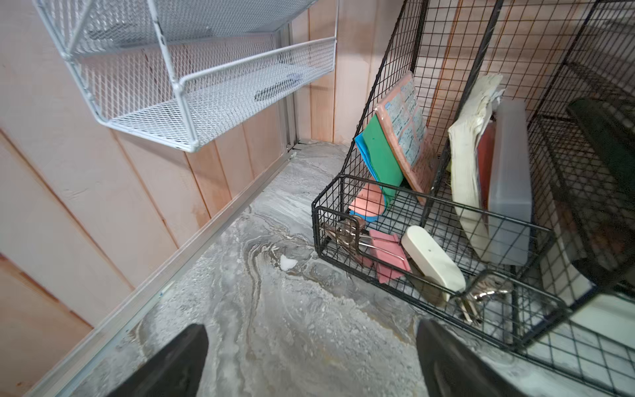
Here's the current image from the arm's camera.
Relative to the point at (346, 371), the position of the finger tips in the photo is higher.
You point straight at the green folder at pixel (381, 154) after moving 0.082 m right and 0.014 m up.
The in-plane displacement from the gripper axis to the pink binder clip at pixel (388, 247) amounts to 0.078 m right and 0.054 m down.
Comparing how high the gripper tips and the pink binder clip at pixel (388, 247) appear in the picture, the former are lower.
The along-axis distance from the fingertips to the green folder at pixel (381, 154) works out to 0.200 m.
